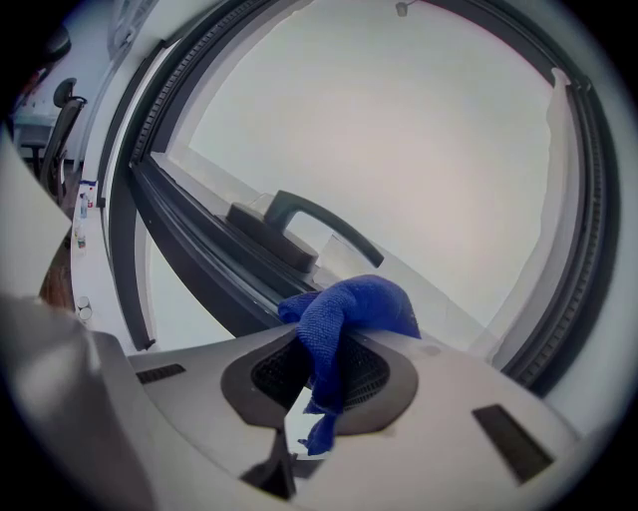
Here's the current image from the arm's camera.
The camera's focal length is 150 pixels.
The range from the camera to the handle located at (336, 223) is 13.8 centimetres.
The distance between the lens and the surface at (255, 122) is 17.2 centimetres.
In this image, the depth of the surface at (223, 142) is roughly 19.0 centimetres.
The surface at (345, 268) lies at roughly 17.3 centimetres from the camera.
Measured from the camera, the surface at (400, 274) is 15.9 centimetres away.
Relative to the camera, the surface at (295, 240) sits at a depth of 15.5 centimetres.
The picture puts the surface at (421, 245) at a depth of 15.0 centimetres.
